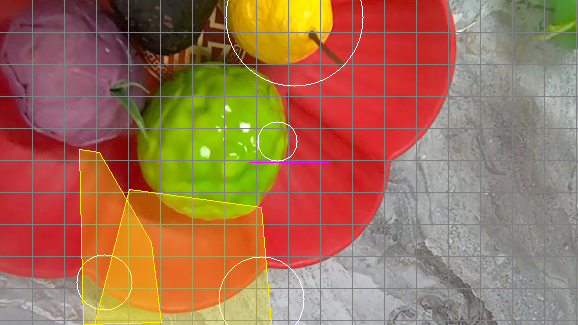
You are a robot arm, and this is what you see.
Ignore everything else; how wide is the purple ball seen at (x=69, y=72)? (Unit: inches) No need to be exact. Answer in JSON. {"value_in": 2}
